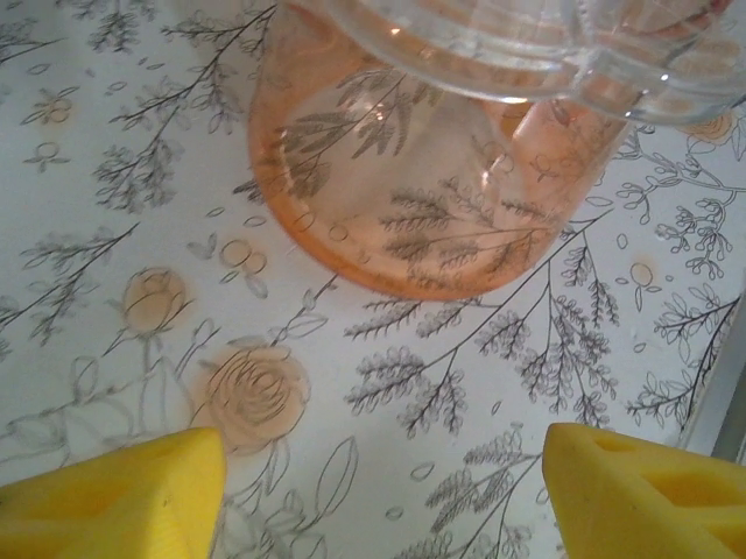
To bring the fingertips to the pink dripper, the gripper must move 0.3 inches to the right, 0.9 inches up and 3.0 inches forward.
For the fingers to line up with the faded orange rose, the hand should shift 1.5 inches to the left.
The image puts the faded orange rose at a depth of 4.8 inches.
